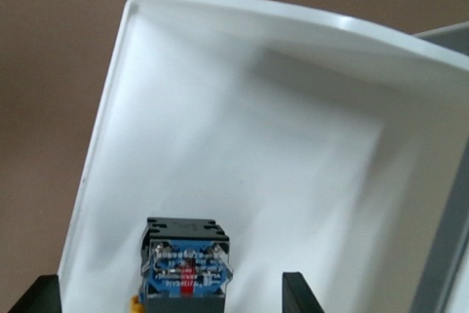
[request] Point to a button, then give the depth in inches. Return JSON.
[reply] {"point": [185, 282], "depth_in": 6.1}
